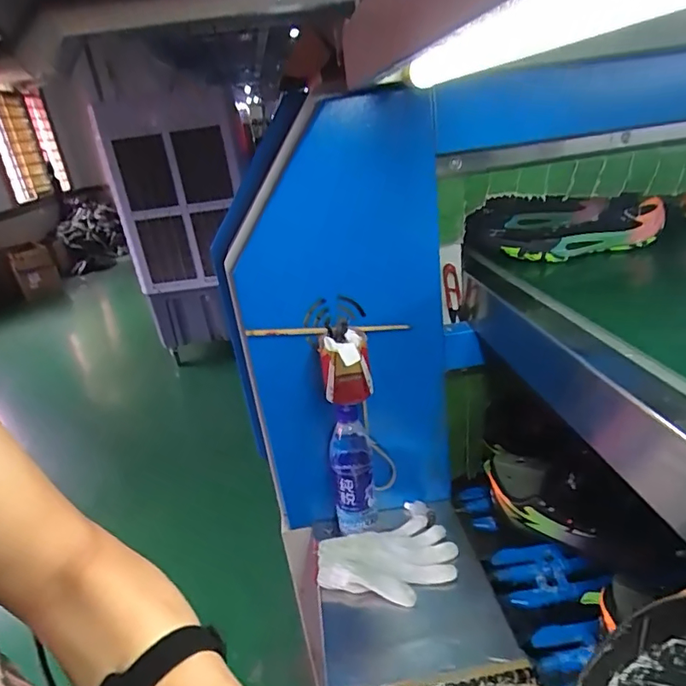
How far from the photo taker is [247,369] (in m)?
0.756

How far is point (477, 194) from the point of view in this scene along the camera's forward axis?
70.4 centimetres

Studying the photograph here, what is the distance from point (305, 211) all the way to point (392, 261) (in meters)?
0.155

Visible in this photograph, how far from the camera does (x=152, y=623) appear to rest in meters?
0.316

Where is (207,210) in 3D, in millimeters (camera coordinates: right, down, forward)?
(-752, -738, 2800)

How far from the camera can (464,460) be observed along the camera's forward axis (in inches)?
36.29

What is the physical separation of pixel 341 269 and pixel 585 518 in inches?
20.60

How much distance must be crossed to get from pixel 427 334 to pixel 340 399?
0.673ft

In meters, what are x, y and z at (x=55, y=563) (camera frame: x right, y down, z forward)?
(-0.180, 0.138, 0.314)

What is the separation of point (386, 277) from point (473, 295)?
143 millimetres

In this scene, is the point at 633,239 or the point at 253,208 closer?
the point at 633,239

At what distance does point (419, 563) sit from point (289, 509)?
0.238 metres

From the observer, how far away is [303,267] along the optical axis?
2.864ft

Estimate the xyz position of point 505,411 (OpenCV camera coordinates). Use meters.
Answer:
(0.266, 0.112, 0.823)

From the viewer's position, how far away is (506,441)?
0.858 metres

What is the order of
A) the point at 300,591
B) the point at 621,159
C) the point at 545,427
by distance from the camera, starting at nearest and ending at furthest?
the point at 621,159 < the point at 545,427 < the point at 300,591

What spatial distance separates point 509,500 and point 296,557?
0.363m

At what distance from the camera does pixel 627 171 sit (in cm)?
70.6

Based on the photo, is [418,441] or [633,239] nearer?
[633,239]

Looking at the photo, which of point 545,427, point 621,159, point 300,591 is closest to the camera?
point 621,159

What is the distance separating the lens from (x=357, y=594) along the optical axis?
0.699 m

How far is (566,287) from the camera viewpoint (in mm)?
751
